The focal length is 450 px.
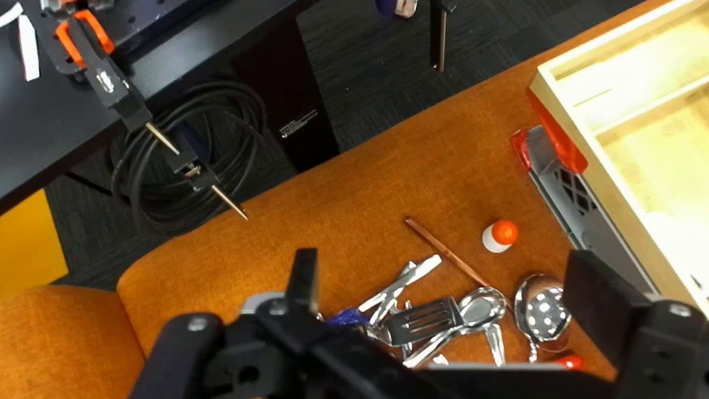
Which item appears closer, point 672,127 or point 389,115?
point 672,127

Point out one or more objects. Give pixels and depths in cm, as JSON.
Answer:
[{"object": "orange-capped bottle", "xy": [499, 235], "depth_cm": 50.4}, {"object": "brown stick", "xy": [446, 252], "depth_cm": 54.5}, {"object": "ladle", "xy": [543, 310], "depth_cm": 50.6}]

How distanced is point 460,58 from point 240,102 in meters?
0.868

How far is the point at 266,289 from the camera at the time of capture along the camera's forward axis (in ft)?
1.881

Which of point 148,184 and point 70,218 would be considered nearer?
point 148,184

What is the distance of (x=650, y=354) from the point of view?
0.294ft

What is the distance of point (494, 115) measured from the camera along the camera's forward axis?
2.008ft

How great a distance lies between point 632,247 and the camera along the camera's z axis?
0.427 m

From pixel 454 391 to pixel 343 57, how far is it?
117.6cm

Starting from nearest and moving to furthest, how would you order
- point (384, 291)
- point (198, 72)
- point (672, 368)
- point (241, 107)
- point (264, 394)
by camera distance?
point (672, 368), point (264, 394), point (198, 72), point (241, 107), point (384, 291)

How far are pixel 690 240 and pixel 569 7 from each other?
37.94 inches

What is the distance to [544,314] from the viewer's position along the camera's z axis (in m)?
0.506

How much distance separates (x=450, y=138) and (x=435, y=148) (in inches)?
0.99

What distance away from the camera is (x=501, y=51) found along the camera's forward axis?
45.54 inches

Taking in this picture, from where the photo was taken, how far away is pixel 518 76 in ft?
2.128

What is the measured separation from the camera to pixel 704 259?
415mm

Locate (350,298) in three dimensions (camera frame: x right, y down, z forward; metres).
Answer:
(-0.004, 0.121, 0.551)

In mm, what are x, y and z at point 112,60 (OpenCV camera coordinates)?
(-173, -100, 331)
